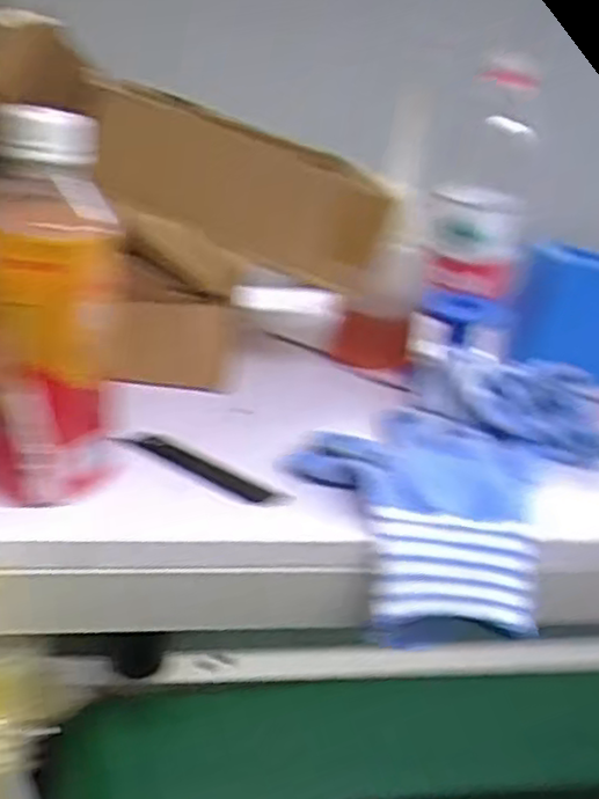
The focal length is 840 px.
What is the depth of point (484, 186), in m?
0.579
